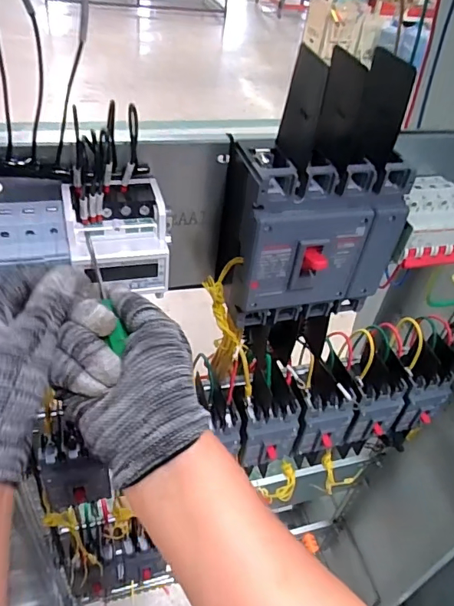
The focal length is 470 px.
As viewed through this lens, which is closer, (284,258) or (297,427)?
(284,258)

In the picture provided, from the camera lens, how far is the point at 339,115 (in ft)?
1.220

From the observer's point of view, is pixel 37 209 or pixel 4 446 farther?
pixel 37 209

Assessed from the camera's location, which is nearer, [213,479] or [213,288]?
[213,479]

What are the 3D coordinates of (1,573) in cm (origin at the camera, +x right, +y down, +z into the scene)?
(-12.1, 14.5, 25.3)

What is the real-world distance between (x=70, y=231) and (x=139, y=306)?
0.329 ft

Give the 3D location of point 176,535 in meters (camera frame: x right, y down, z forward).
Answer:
(-0.028, 0.126, 0.256)

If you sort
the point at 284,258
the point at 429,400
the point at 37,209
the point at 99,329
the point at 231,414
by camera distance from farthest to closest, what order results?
1. the point at 429,400
2. the point at 231,414
3. the point at 284,258
4. the point at 37,209
5. the point at 99,329

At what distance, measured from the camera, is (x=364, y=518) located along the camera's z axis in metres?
1.045

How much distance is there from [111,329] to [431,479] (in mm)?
752

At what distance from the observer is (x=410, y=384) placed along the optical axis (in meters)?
0.673

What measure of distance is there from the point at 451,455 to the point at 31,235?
738 mm

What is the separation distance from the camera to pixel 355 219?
15.70 inches

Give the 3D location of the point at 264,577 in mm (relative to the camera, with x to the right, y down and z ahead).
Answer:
(20, 145, 250)

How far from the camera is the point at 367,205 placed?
39.6 cm

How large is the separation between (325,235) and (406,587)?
0.896 metres

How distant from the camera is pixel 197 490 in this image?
0.838 ft

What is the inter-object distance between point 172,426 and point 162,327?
0.198 feet

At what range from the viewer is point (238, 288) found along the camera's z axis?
0.440 metres

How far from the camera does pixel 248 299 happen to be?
0.424 m

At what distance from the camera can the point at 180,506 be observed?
0.836 ft

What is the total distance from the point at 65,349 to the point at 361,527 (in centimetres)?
100.1

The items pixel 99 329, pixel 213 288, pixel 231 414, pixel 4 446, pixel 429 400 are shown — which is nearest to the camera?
pixel 4 446
